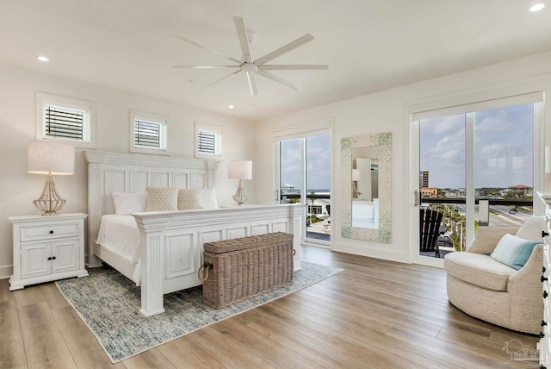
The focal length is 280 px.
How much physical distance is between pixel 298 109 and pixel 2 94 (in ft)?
14.3

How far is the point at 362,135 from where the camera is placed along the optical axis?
4.74m

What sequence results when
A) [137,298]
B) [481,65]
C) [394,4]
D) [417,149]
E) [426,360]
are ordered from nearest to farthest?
[426,360] → [394,4] → [137,298] → [481,65] → [417,149]

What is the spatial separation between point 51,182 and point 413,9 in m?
4.47

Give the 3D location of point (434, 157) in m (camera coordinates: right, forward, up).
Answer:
(2.29, 4.09, 0.39)

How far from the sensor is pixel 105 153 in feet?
13.6

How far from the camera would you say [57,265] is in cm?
343

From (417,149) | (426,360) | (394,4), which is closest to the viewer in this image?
(426,360)

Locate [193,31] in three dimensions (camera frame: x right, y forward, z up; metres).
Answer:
(-0.80, 2.76, 1.49)

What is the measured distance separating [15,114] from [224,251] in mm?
3374

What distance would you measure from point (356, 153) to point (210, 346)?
12.4 feet

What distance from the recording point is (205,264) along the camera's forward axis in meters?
2.70

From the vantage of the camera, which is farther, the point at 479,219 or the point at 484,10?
the point at 479,219

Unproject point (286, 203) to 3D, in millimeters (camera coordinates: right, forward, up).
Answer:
(231, 6090, -397)

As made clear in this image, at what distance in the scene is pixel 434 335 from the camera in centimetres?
213

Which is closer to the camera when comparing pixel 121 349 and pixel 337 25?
pixel 121 349

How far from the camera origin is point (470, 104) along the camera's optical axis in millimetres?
3699

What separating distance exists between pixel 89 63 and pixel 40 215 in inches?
79.4

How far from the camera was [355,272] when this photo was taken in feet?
12.2

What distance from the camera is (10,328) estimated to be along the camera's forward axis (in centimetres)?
224

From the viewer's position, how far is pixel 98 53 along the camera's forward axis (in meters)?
3.21

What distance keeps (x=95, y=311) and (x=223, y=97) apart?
3529mm

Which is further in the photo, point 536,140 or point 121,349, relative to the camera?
point 536,140
